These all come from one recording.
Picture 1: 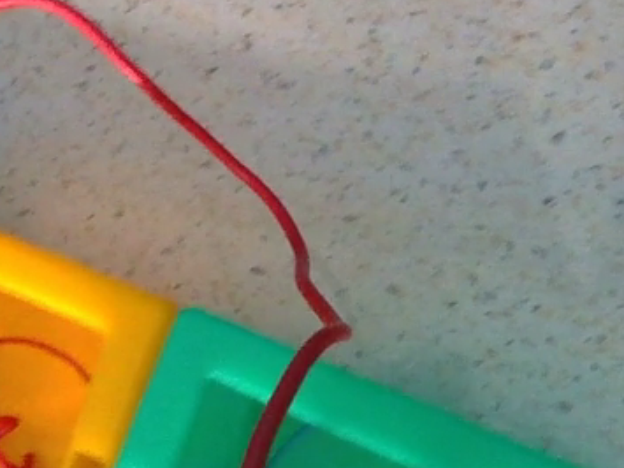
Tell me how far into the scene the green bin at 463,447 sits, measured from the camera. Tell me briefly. 4.3 inches.
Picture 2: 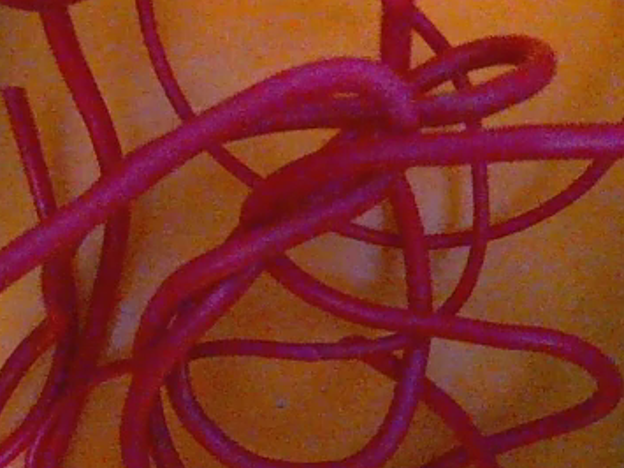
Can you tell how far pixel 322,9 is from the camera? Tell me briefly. Somewhere near 4.0 inches.
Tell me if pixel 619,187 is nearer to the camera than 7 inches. yes
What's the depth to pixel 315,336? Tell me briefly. Depth: 4.1 inches.
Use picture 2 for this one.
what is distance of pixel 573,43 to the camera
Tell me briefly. Close to 4.1 inches.
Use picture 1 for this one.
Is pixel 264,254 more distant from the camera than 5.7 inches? yes
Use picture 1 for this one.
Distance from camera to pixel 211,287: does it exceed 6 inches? yes
